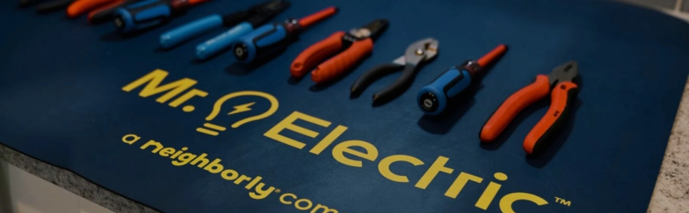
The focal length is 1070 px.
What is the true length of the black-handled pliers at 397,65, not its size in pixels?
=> Approximately 0.16m.
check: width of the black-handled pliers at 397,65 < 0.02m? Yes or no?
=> No.
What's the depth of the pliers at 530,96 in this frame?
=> Approximately 1.62m.
